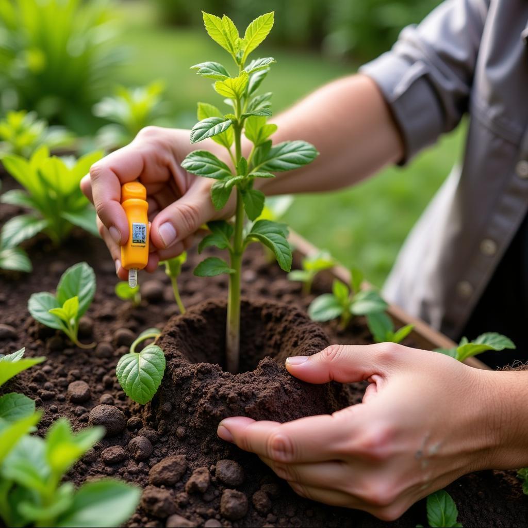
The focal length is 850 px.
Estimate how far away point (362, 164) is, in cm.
84.0
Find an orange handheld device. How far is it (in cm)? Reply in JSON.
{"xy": [134, 229], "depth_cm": 60.0}
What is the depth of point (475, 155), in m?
0.809
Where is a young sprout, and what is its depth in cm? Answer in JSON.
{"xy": [242, 165], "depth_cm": 59.2}
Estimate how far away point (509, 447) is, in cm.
59.1
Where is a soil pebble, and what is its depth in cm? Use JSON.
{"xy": [168, 471], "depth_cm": 57.8}
